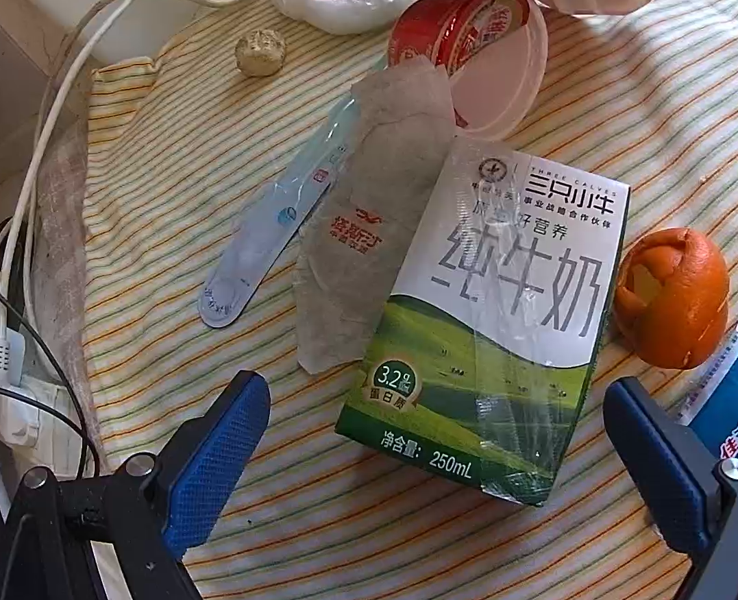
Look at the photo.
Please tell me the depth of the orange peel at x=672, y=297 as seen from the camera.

10 centimetres

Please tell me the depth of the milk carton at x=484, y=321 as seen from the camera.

12 centimetres

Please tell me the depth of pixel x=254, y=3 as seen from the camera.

27 centimetres

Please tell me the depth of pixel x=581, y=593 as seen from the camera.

12 centimetres

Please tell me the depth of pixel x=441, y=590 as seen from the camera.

13 centimetres

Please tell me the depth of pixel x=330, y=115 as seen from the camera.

21 centimetres

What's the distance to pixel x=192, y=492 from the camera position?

8 centimetres

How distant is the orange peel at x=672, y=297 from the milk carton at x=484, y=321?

6 centimetres

